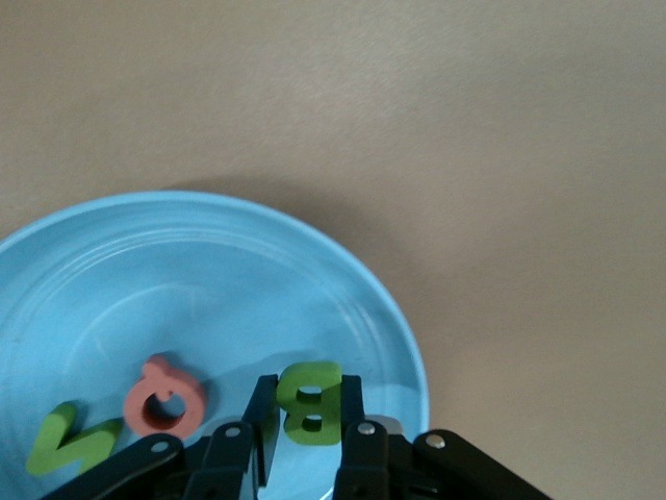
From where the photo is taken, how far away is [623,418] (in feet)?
0.708

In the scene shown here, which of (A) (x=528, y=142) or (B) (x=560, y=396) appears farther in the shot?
(B) (x=560, y=396)

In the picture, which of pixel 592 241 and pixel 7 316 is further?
pixel 592 241

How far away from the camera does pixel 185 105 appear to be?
0.516ft

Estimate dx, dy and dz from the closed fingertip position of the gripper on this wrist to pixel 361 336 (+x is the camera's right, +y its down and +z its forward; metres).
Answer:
(0.022, -0.022, 0.013)

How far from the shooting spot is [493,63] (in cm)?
16.8

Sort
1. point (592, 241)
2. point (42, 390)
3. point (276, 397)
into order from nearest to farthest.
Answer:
point (276, 397) < point (42, 390) < point (592, 241)

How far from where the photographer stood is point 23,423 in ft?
0.556

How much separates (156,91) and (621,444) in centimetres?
28.9

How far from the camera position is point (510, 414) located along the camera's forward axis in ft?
0.676

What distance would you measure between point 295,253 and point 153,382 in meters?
0.081

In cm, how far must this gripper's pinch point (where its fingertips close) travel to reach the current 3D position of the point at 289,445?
4.1

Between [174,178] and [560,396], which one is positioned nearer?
[174,178]

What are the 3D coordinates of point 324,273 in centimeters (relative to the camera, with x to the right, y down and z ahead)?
(-0.5, 0.9, 16.6)

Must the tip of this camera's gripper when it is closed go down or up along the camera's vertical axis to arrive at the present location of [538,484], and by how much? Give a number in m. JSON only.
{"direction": "down", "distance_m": 0.068}

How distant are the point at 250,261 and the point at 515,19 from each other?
14.9 cm

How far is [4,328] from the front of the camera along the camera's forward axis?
15.8 centimetres

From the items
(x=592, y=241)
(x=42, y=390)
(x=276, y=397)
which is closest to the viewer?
(x=276, y=397)

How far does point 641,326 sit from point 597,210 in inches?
2.70

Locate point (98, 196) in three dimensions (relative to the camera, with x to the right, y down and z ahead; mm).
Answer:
(-95, -22, 160)

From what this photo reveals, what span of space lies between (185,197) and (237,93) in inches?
2.01

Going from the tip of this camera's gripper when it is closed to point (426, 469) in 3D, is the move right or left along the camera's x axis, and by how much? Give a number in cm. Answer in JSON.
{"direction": "right", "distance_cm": 3.4}

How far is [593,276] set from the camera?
0.640 ft

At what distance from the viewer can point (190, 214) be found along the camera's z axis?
0.151 meters

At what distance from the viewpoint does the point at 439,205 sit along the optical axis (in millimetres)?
178

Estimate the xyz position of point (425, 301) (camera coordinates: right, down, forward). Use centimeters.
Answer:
(4.2, 2.3, 18.7)

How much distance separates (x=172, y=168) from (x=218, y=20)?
59 millimetres
